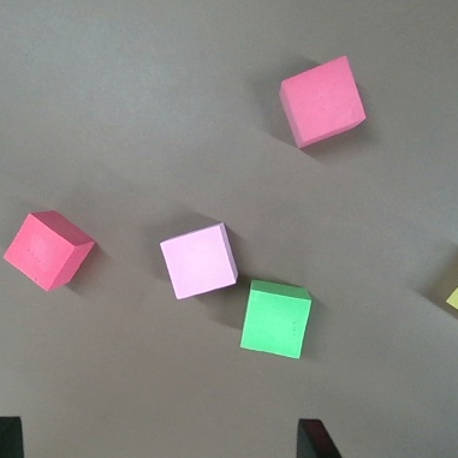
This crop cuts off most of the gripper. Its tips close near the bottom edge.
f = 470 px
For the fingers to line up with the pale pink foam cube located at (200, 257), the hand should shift 0.8 inches to the right.
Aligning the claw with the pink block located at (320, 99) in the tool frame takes 5.1 inches to the right and 7.6 inches up.
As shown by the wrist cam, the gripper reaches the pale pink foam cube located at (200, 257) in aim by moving up.
